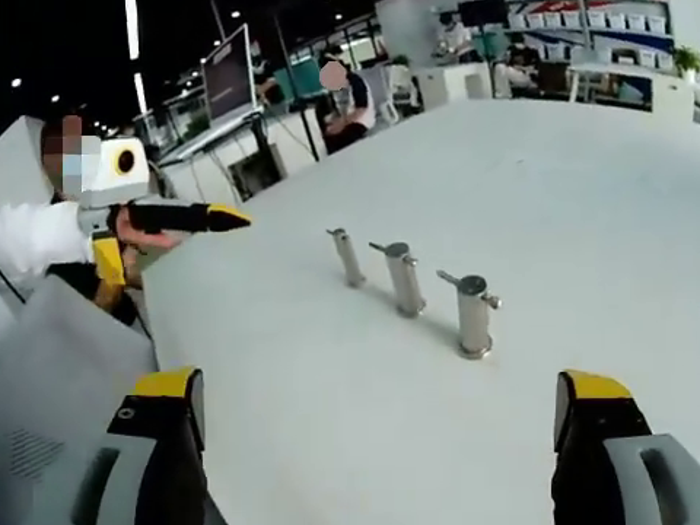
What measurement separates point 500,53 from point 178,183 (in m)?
4.062

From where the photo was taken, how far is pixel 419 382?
0.678 ft

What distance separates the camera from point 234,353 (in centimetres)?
28.5

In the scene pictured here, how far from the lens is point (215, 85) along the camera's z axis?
816mm

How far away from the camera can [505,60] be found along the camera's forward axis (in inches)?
129.44

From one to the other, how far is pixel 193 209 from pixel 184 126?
4.670 meters

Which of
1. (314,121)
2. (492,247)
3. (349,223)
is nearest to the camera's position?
(492,247)

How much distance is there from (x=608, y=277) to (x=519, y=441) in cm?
17.2

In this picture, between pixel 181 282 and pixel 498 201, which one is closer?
pixel 498 201

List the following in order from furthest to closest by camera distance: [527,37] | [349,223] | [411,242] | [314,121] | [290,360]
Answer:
[527,37]
[314,121]
[349,223]
[411,242]
[290,360]

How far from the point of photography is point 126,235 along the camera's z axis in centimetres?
27.4

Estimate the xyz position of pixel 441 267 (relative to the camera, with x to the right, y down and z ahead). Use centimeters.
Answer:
(9.1, 0.6, 30.1)

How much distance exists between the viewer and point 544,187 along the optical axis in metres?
0.362

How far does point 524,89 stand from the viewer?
3.298m

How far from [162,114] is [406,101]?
3624mm

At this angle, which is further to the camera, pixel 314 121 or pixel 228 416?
pixel 314 121

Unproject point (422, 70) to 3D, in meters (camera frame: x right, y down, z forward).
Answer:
(0.821, -2.208, 3.017)

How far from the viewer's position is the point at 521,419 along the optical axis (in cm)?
15.5

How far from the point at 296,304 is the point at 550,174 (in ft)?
1.325

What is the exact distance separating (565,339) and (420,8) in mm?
5982

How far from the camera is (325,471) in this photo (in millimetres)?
168

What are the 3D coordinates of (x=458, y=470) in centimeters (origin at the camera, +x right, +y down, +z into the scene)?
(6.2, 12.5, 14.5)
